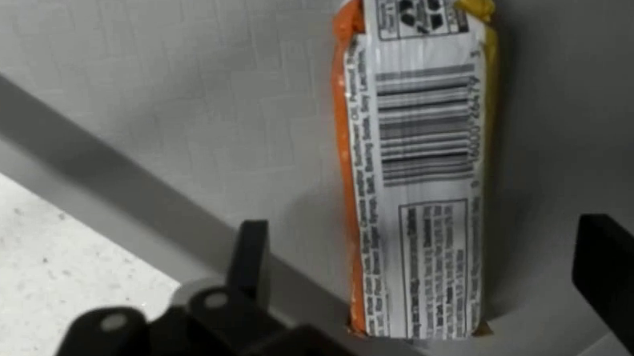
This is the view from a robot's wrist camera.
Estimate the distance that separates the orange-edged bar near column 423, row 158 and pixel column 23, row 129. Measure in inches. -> 4.7 in
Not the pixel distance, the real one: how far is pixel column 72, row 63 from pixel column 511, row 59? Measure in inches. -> 5.1 in
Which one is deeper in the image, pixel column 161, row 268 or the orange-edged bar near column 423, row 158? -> pixel column 161, row 268
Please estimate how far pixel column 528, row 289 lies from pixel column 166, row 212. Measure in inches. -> 5.0 in
